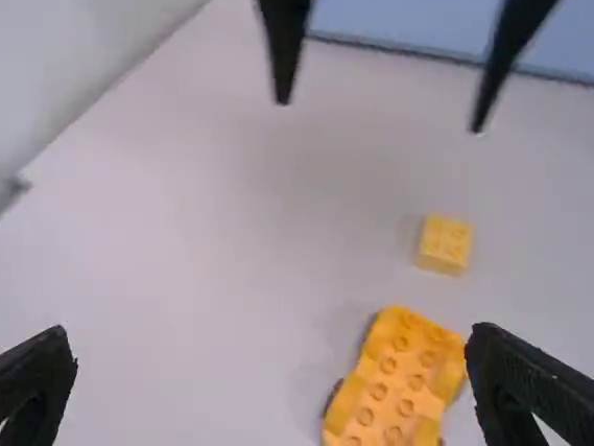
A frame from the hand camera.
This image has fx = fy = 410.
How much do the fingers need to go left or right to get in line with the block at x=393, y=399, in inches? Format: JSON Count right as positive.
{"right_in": 2.7}
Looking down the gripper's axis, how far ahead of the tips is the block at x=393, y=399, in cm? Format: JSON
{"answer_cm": 8.4}
